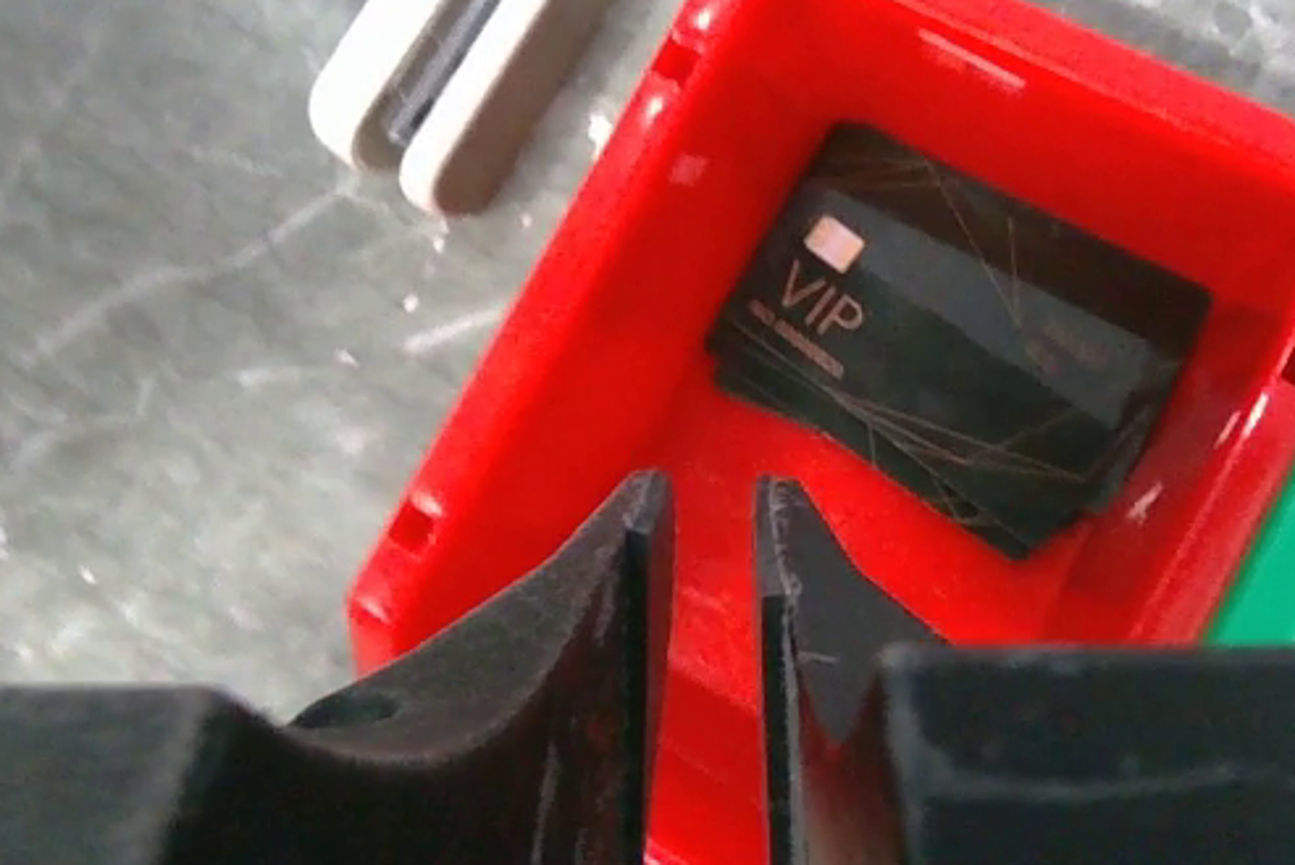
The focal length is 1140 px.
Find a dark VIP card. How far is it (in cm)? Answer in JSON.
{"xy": [962, 337], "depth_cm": 24.7}
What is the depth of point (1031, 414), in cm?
24.3
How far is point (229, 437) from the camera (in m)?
0.28
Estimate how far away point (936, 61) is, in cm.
20.5
